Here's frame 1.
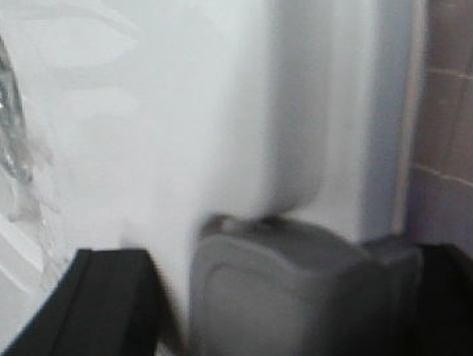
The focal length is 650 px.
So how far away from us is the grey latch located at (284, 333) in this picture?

0.086 meters.

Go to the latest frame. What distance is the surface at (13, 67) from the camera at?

0.150 meters.

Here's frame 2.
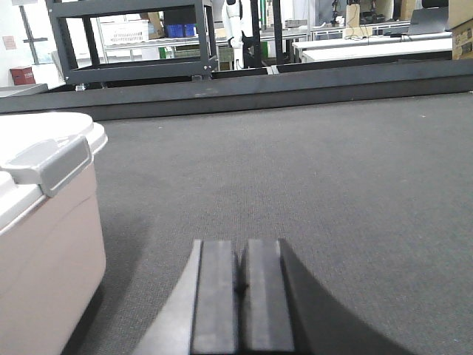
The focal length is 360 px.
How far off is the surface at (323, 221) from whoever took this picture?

0.419 meters.

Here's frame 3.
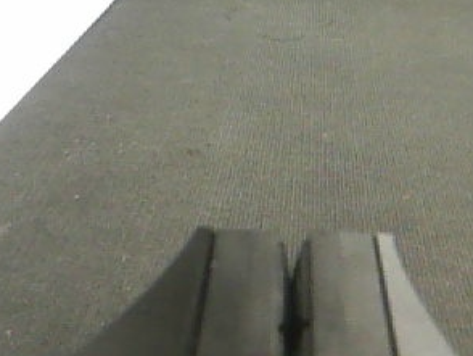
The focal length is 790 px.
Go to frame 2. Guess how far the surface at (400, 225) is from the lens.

0.395 meters.

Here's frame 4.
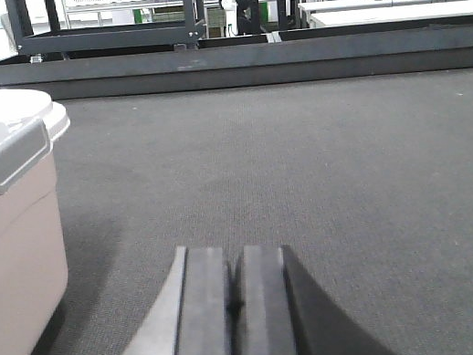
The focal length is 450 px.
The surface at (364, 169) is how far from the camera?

0.526 meters.

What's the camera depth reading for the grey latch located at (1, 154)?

0.236 meters.

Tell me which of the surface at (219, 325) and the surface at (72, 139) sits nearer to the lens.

The surface at (219, 325).

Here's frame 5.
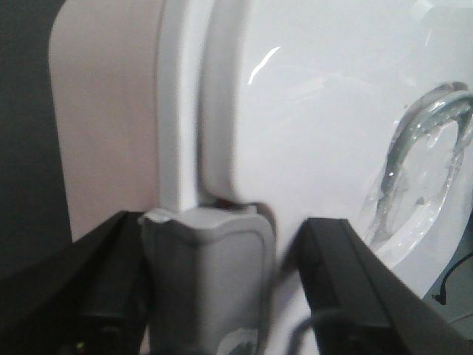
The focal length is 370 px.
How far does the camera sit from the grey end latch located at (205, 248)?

0.084 meters.

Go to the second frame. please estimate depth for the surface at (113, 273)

0.365 meters.

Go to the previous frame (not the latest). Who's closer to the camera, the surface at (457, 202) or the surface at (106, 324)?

The surface at (106, 324).

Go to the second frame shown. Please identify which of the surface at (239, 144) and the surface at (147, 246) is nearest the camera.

The surface at (147, 246).

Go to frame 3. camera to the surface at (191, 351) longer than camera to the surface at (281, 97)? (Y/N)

N.

